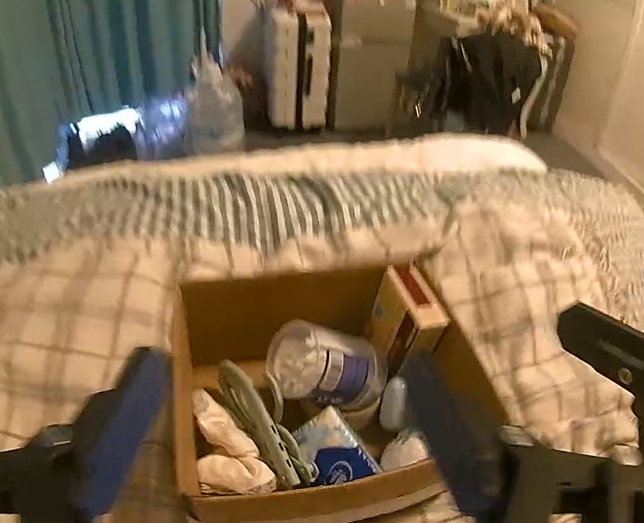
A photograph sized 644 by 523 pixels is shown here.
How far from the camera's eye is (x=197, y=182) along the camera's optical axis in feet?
1.823

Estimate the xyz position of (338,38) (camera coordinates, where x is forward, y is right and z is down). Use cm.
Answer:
(177.4, 9.8, -106.6)

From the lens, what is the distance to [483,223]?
0.492m

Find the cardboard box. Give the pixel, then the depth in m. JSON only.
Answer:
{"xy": [300, 501], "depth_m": 0.203}

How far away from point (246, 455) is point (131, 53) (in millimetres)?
2240

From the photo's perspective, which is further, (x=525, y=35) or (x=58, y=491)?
(x=525, y=35)

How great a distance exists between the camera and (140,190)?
1.717ft

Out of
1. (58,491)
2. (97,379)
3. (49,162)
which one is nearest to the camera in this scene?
(58,491)

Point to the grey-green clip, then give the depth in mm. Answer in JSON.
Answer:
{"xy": [253, 421], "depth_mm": 310}

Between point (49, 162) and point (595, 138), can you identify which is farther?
point (595, 138)

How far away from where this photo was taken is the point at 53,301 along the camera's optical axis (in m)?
0.346

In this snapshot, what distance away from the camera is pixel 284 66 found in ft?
5.789

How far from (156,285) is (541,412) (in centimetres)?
40.8

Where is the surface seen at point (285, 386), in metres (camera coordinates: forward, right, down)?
(0.308, -0.027, 0.097)

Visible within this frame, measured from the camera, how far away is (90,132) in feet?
6.017

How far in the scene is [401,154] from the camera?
800mm

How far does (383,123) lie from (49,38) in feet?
6.158

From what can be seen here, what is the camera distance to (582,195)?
0.640 meters

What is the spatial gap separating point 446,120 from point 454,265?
3.734 ft
